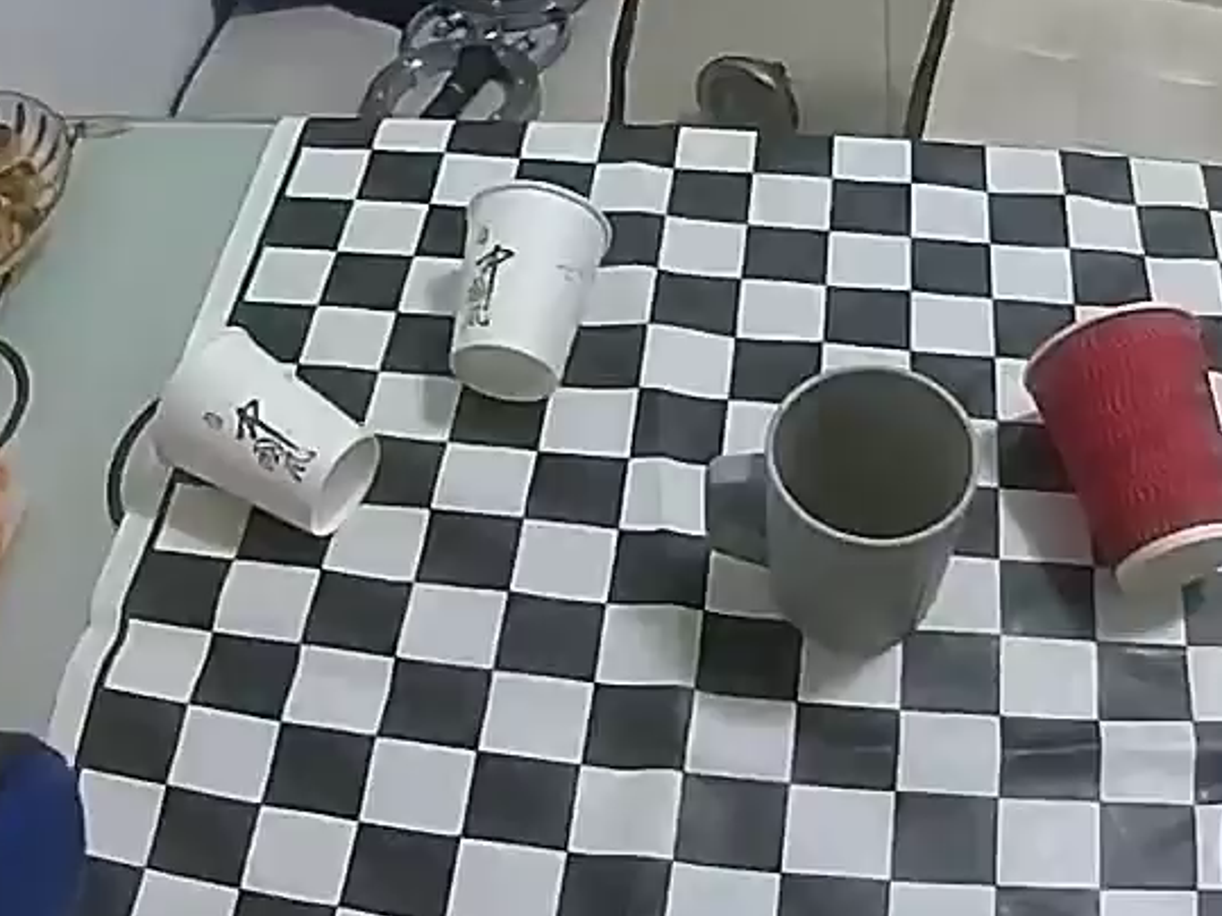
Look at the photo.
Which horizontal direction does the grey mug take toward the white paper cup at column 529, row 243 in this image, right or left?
left
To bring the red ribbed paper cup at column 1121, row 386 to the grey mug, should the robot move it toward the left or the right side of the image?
left
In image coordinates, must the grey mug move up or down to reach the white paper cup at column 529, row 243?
up
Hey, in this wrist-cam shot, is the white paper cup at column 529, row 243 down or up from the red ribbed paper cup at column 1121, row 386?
up
